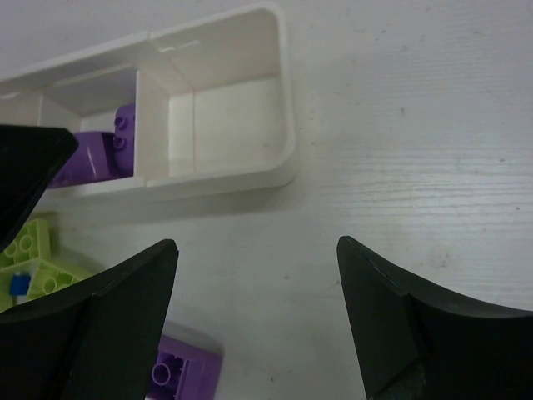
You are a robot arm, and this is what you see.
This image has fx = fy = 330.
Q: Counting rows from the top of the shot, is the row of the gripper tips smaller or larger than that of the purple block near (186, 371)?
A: The row number is smaller for the gripper tips.
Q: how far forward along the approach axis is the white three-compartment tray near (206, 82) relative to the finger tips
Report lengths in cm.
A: 14.4 centimetres ahead.
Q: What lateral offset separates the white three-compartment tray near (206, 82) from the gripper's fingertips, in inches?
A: 1.6 inches left to line up with the white three-compartment tray near (206, 82).
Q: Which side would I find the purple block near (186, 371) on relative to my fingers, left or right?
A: It's left for the purple block near (186, 371).
